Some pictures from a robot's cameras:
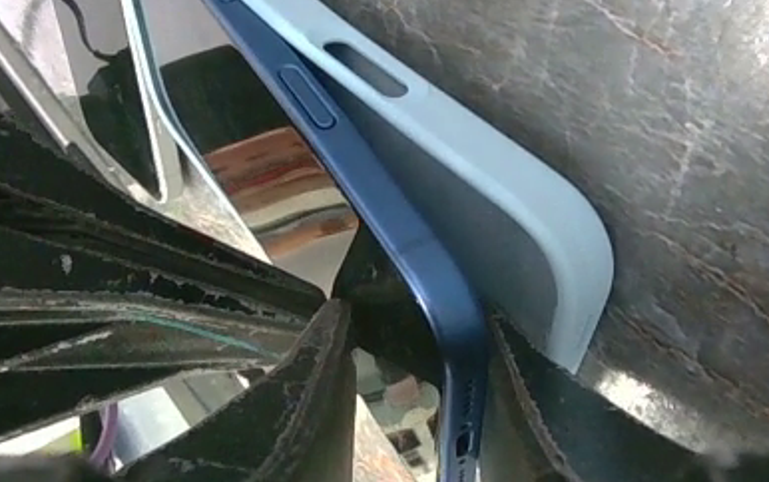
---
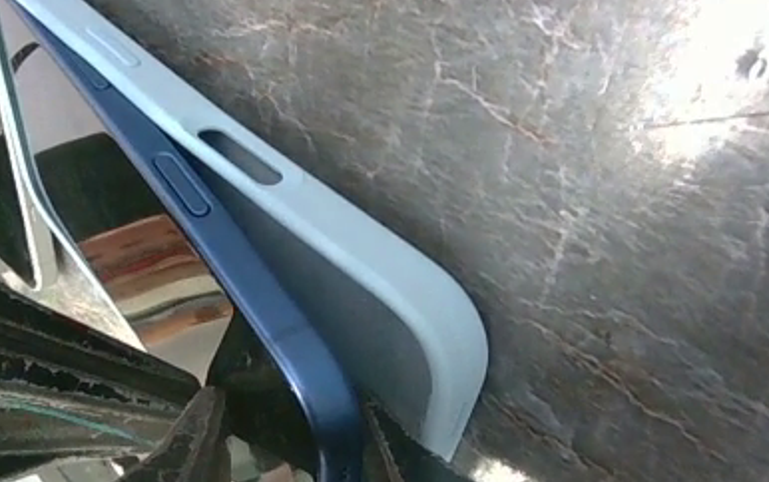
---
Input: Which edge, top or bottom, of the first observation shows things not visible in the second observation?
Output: bottom
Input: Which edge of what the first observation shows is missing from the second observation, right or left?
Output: left
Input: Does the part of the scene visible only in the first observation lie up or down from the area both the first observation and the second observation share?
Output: down
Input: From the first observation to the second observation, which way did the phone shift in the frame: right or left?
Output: left
